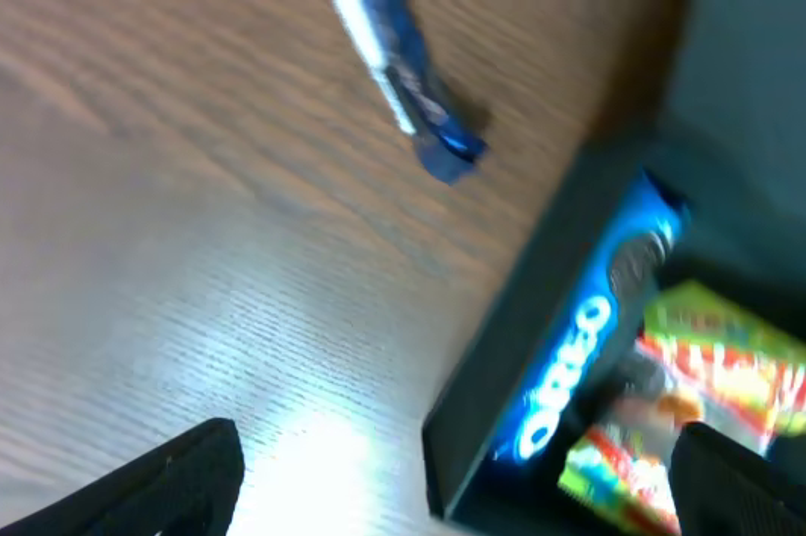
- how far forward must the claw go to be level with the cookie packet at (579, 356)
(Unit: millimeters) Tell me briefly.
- The cookie packet at (579, 356) is 116 mm ahead.
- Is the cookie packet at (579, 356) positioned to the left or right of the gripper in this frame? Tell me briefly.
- Right for the cookie packet at (579, 356).
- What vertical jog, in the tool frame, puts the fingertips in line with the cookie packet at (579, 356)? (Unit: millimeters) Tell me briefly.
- It's 62 mm down.
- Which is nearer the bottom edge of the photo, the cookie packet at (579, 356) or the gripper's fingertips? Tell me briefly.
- The gripper's fingertips are nearer the bottom of the photo than the cookie packet at (579, 356).
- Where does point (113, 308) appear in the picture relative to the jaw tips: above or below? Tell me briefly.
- In the picture, point (113, 308) is above the jaw tips.
